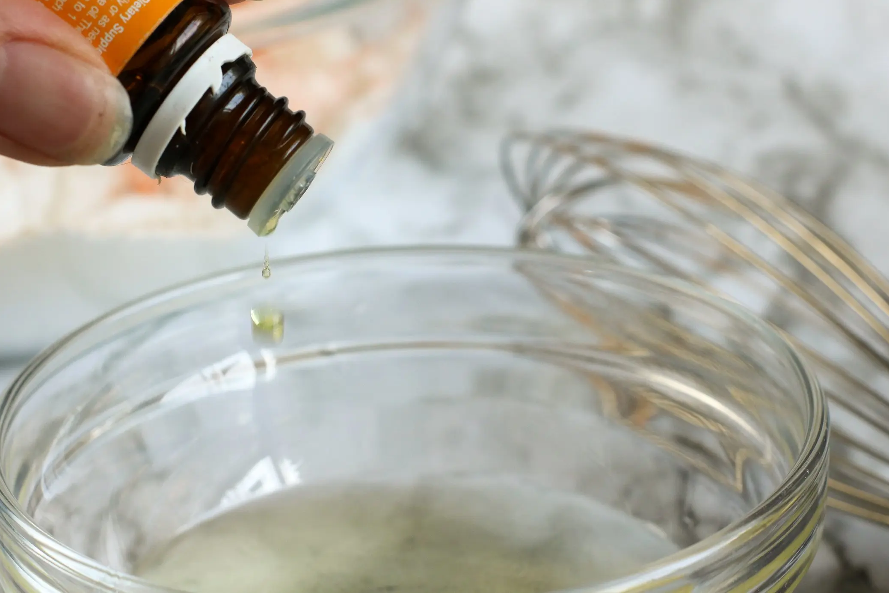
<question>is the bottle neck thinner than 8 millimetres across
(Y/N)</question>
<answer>N</answer>
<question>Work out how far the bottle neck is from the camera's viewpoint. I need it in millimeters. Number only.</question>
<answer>191</answer>
